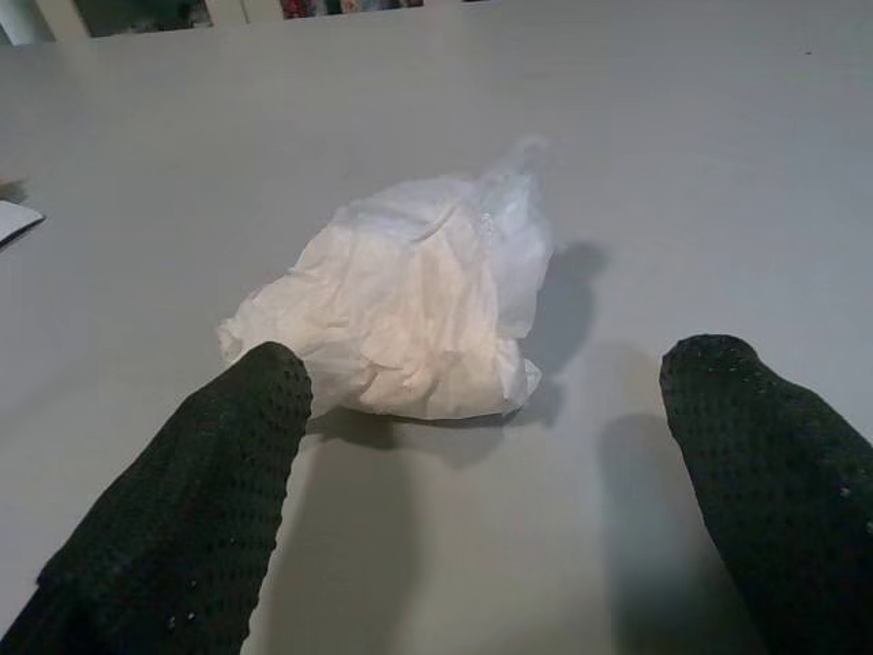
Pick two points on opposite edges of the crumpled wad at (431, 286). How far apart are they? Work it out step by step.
True span ~ 6.7 cm
Edges: (241, 303), (544, 276)
Span in the image = sqrt((544 - 241)**2 + (303 - 276)**2) = 304 px
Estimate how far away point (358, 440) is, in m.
0.125
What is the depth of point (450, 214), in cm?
11.4
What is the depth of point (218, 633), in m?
0.065
